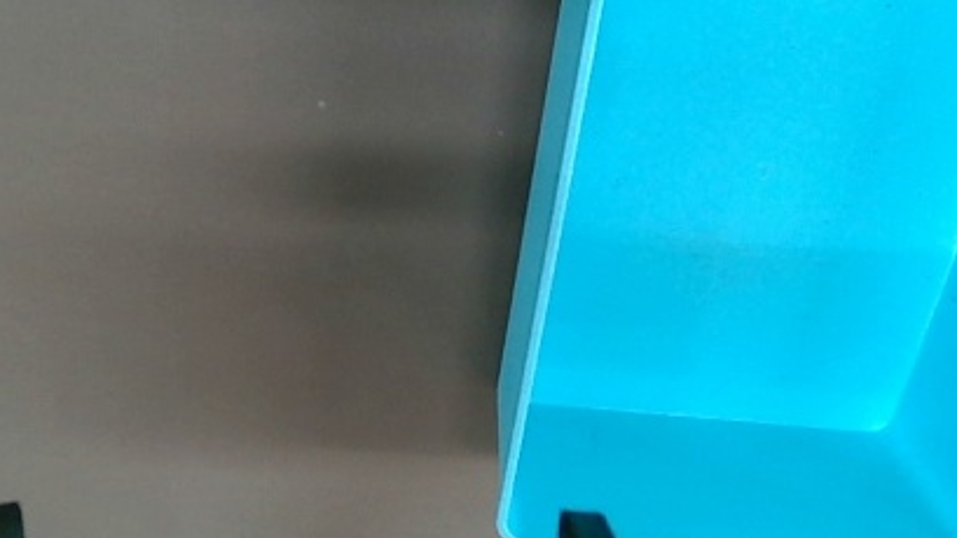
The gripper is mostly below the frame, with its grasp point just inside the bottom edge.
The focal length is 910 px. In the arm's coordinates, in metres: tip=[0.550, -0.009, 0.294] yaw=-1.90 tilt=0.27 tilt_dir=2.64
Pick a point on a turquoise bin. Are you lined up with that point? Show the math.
Turquoise bin: at (803, 342)
Spot straight below the gripper: (357, 99)
Offset right in the image ≈ 0.236 m
Offset up in the image ≈ -0.134 m
Image right, in the arm's axes = (cos(yaw), sin(yaw)) = (cos(-1.90), sin(-1.90)) = (-0.323, -0.946)
Image up, in the arm's axes = (-sin(yaw), cos(yaw)) = (0.946, -0.323)
Move = offset right × image right + offset up × image up = 0.236 × (-0.323, -0.946) + (-0.134) × (0.946, -0.323) = (-0.203, -0.180) m
Target = tip + move = (0.550, -0.009) + (-0.203, -0.180) = (0.347, -0.189) m
Length of the move = √((-0.203)² + (-0.180)²) = 0.271 m
Lined up (within 0.02 m)? 0.271 ≥ 0.02, so no
